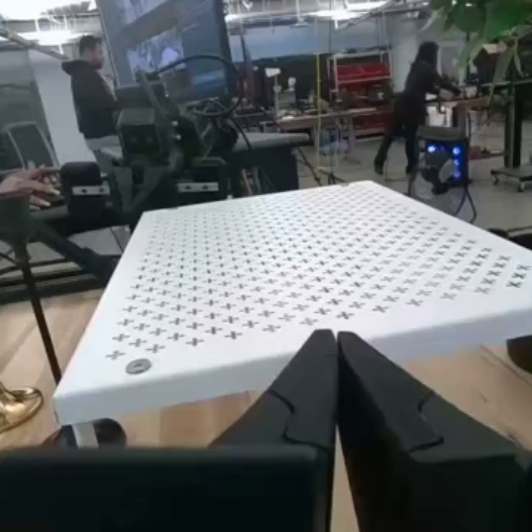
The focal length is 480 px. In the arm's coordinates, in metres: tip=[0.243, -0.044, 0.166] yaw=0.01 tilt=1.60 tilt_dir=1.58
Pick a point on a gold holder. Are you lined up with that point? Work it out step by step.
Gold holder: at (9, 407)
Going straight down, the gripper lands at: (349, 468)
Gap right in the image: about -0.285 m
Gap up in the image: about 0.266 m
Image right, in the arm's axes = (cos(yaw), sin(yaw)) = (cos(0.01), sin(0.01)) = (1.000, 0.010)
Image up, in the arm's axes = (-sin(yaw), cos(yaw)) = (-0.010, 1.000)
Move = gap right * image right + gap up * image up = -0.285 * (1.000, 0.010) + 0.266 * (-0.010, 1.000) = (-0.288, 0.263) m
Goal = tip + move = (0.243, -0.044) + (-0.288, 0.263) = (-0.045, 0.219) m
Distance to move = sqrt((-0.288)^2 + 0.263^2) = 0.390 m
Lined up (within 0.02 m)? 0.390 >= 0.02, so no
